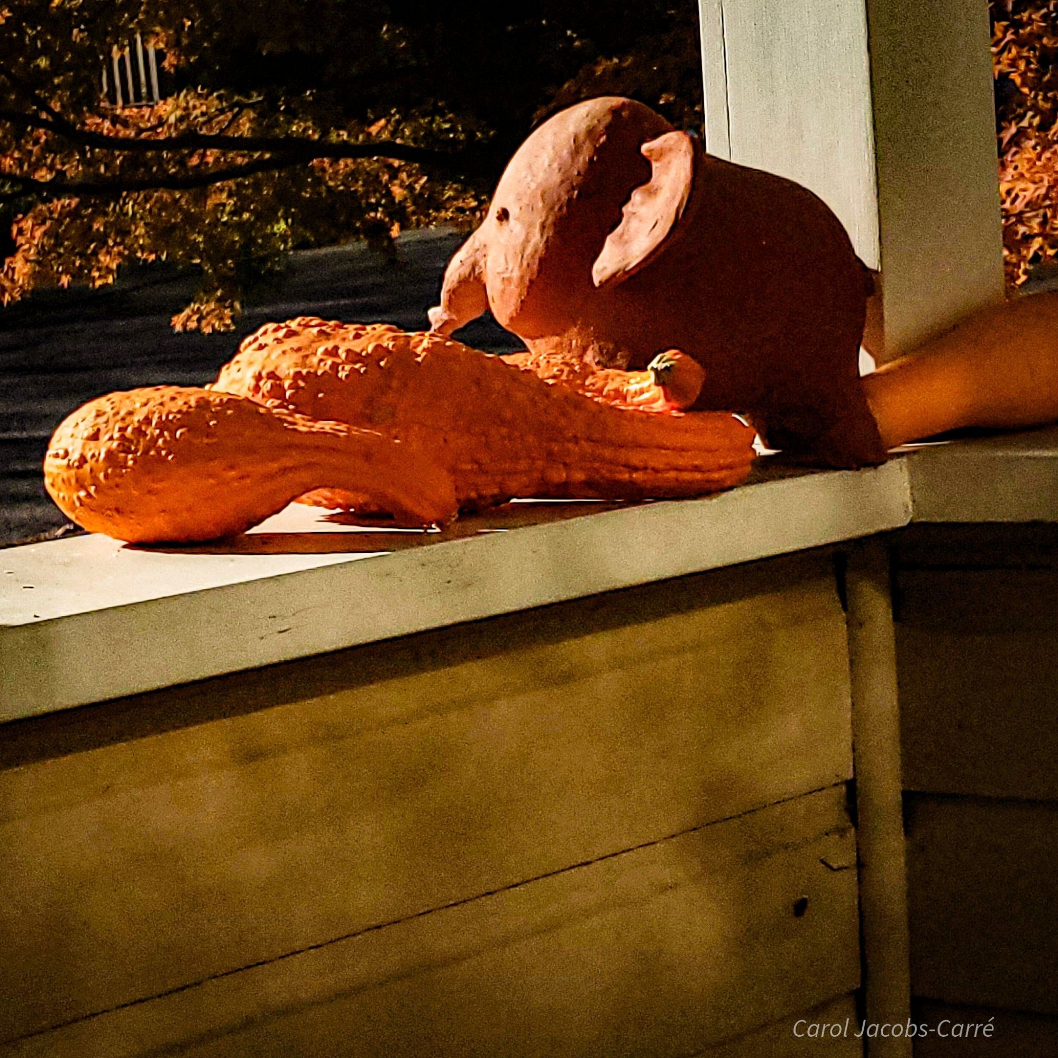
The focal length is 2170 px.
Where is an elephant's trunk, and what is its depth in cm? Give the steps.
Pixel: (461, 288)
Edge pixels: (446, 333), (481, 228)
Size in pixels = sqrt((481 - 446)^2 + (333 - 228)^2) = 111 px
Real size ≈ 6.0 cm
Distance from the camera = focal length * real size / size in pixels = 2170 * 6.0 / 111 = 117.3 cm
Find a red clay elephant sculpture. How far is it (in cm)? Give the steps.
Pixel: (675, 275)
Edge pixels: (497, 186), (856, 364)
Size in pixels = sqrt((856 - 497)^2 + (364 - 186)^2) = 401 px
Real size ≈ 20.7 cm
Distance from the camera = focal length * real size / size in pixels = 2170 * 20.7 / 401 = 112.0 cm
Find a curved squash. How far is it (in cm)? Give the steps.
Pixel: (222, 465)
Edge pixels: (44, 459), (450, 481)
Size in pixels = sqrt((450 - 44)^2 + (481 - 459)^2) = 407 px
Real size ≈ 18.2 cm
Distance from the camera = focal length * real size / size in pixels = 2170 * 18.2 / 407 = 97.0 cm
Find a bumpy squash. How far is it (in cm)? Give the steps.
Pixel: (482, 415)
Edge pixels: (233, 359), (740, 478)
Size in pixels = sqrt((740 - 233)^2 + (478 - 359)^2) = 521 px
Real size ≈ 25.1 cm
Distance from the camera = focal length * real size / size in pixels = 2170 * 25.1 / 521 = 104.5 cm
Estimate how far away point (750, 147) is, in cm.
129.8
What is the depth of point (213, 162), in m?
1.473
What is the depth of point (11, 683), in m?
0.860
